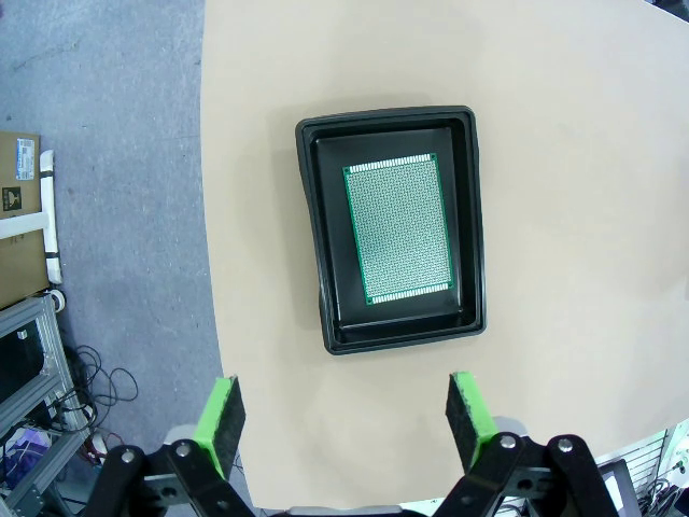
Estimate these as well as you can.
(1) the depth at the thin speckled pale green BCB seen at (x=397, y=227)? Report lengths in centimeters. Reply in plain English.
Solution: Roughly 32.5 cm.
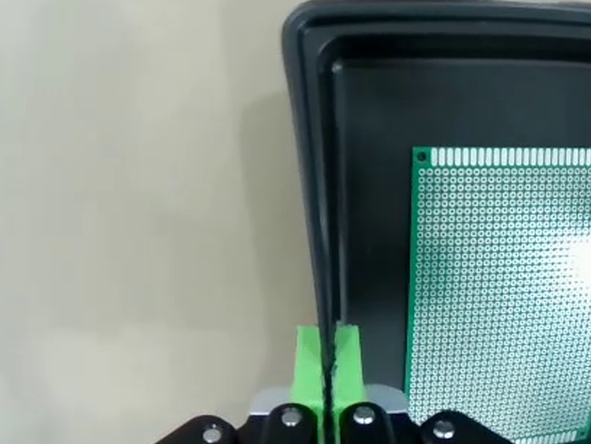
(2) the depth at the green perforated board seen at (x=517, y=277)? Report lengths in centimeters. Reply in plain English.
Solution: Roughly 15.4 cm.
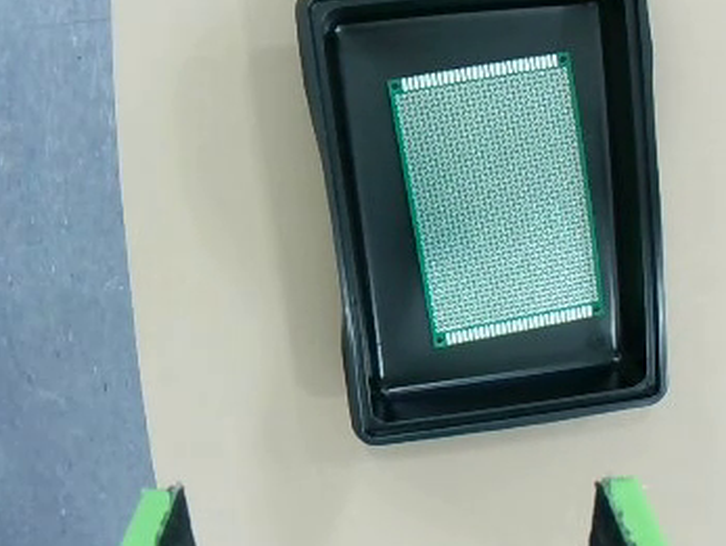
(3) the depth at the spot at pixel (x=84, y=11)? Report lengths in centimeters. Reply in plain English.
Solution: Roughly 112.6 cm.
